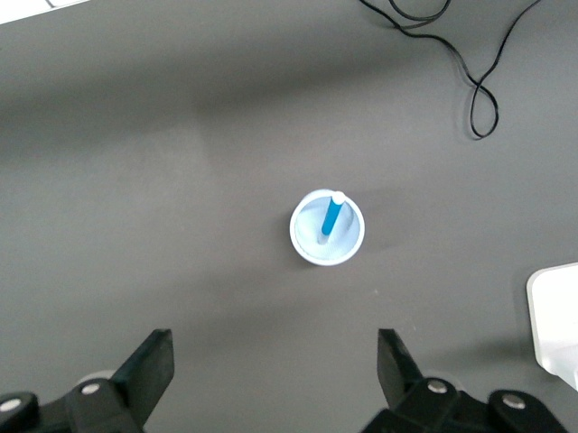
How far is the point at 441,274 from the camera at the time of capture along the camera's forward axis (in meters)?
0.53

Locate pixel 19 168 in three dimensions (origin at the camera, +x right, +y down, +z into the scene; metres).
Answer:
(-0.408, -0.075, 0.519)

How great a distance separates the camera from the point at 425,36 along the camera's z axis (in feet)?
1.58

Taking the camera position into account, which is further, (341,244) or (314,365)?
(314,365)

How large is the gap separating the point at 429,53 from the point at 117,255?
0.55 m

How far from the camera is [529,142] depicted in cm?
50.3

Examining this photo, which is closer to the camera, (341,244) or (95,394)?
(95,394)

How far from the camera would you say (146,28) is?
0.49m

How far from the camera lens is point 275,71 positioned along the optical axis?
49.5 cm

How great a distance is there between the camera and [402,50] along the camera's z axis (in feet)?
1.60

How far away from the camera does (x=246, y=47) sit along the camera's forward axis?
491 millimetres

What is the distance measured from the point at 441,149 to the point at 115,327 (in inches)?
22.50

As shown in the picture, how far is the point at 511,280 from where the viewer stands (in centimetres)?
53.3

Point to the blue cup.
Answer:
(303, 235)

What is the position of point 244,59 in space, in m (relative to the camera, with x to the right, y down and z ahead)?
(-0.067, -0.224, 0.493)

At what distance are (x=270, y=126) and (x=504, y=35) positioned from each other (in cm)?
35.1

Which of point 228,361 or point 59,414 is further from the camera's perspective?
point 228,361

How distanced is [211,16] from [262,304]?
0.43m
